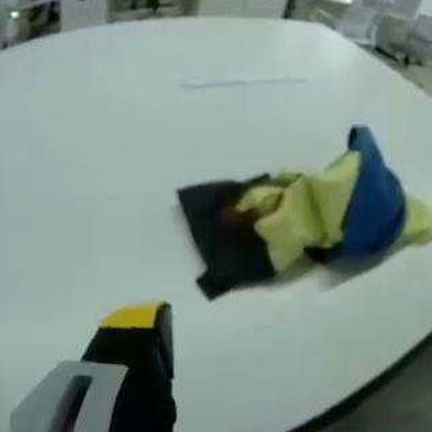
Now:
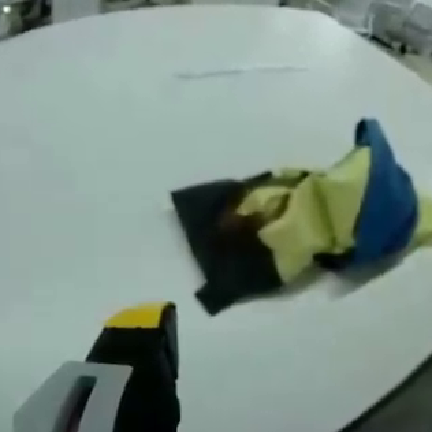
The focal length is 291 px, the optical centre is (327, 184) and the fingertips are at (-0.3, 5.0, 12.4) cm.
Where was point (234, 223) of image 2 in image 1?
[234, 218]
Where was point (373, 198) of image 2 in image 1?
[361, 197]
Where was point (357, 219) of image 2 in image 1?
[345, 216]
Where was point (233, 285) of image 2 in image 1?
[230, 272]
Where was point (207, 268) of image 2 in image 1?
[207, 257]
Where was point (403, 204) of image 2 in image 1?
[391, 203]
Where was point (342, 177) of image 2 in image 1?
[332, 177]
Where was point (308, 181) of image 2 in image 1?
[300, 181]
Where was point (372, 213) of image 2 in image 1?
[360, 211]
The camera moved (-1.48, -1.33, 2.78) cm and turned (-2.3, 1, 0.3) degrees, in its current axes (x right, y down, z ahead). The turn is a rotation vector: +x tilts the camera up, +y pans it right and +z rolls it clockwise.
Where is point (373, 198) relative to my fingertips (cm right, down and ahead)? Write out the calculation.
Same point in image 1: (361, 197)
Lens distortion: small
Corrected for the turn = (361, 197) rotated by (2.3, -1, -0.3) degrees = (356, 185)
Parallax in x = 356 - 373 = -17 px
Pixels from centre = 356 - 327 = 29 px
Depth = (focal length × move right - pixels from centre × move ahead) / parallax = (291 × (-1.48) - 29 × 2.78) / (-17) = (-430.68 - 80.62) / (-17) = -511.3 / (-17) = 30.1 cm
Right of the camera = (x - centre x) × depth / focal length = (373 - 327) × 30.1 / 291 = 4.8 cm
Down from the camera = (y - centre y) × depth / focal length = (198 - 184) × 30.1 / 291 = 1.4 cm
From the fingertips = (right, down, depth) - fingertips = (4.8, 1.4, 30.1) - (-0.3, 5.0, 12.4) = (5.1, -3.6, 17.7) cm
Between the fingers? no
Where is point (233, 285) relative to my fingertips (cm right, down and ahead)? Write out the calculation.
Same point in image 1: (230, 272)
Lens distortion: large, but it mostly cancels out here
Corrected for the turn = (230, 272) rotated by (2.3, -1, -0.3) degrees = (226, 260)
Parallax in y = 260 - 285 = -25 px
Pixels from centre = 260 - 184 = 76 px
Depth = (focal length × move down - pixels from centre × move ahead) / parallax = (291 × (-1.33) - 76 × 2.78) / (-25) = (-387.03 - 211.28) / (-25) = -598.31 / (-25) = 23.9 cm
Right of the camera ≈ -8.5 cm
Down from the camera ≈ 9.0 cm
From the fingertips = (right, down, depth) - fingertips = (-8.5, 9.0, 23.9) - (-0.3, 5.0, 12.4) = (-8.2, 4.0, 11.5) cm
Between the fingers? no
